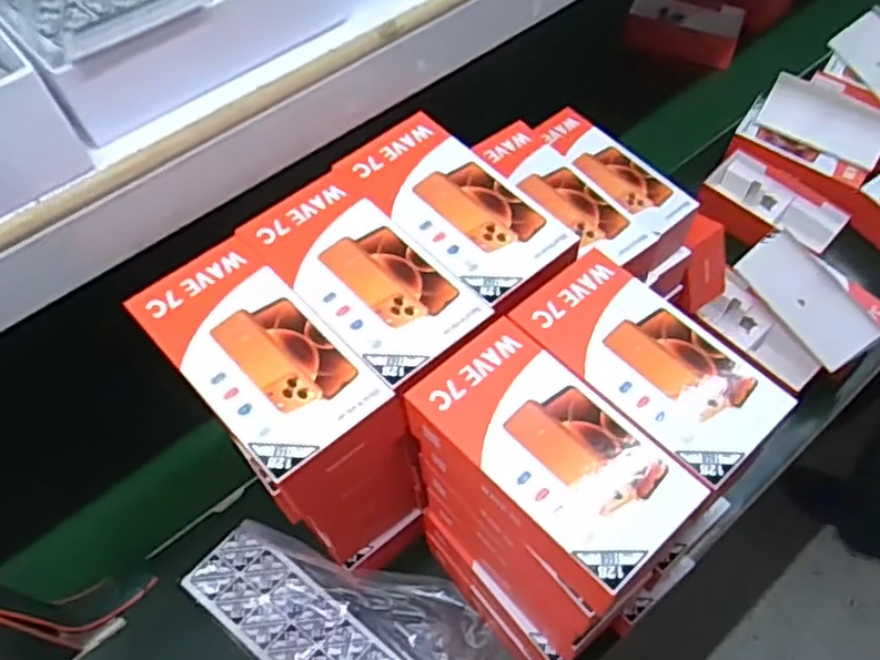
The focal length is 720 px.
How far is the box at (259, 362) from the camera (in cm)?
49.5
